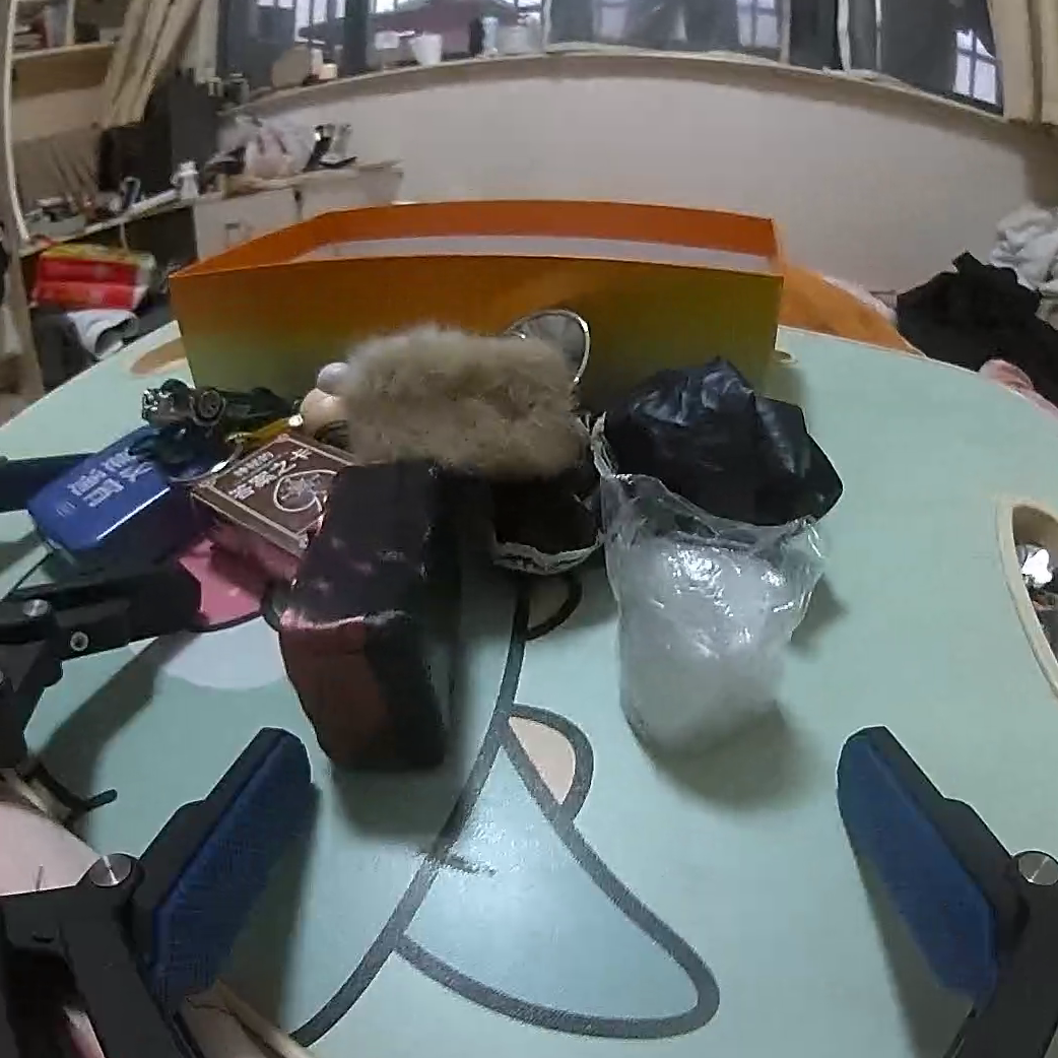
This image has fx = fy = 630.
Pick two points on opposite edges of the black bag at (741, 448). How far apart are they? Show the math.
True size ≈ 5.8 cm
Opposite edges: (626, 394), (841, 495)
Apparent size = √((841 − 626)² + (495 − 394)²) = 238 px
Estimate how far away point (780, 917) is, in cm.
9.2
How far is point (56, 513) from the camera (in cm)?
15.3
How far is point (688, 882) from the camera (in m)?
0.098
